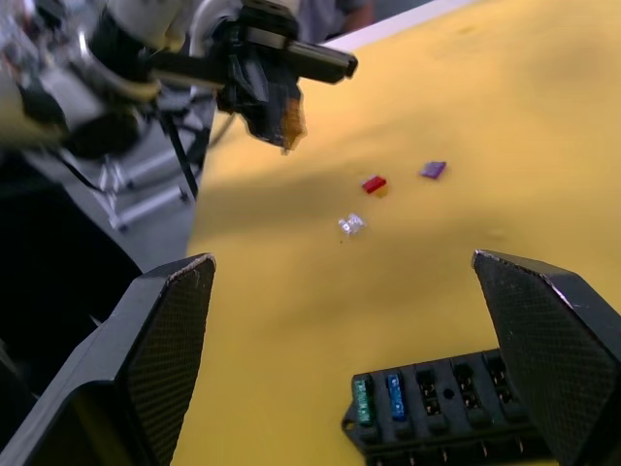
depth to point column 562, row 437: 7 cm
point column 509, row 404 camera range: 16 cm
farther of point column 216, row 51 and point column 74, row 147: Point column 74, row 147
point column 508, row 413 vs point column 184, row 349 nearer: Point column 184, row 349
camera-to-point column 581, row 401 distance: 6 cm
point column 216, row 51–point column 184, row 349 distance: 19 cm
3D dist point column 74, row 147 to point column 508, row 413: 37 cm
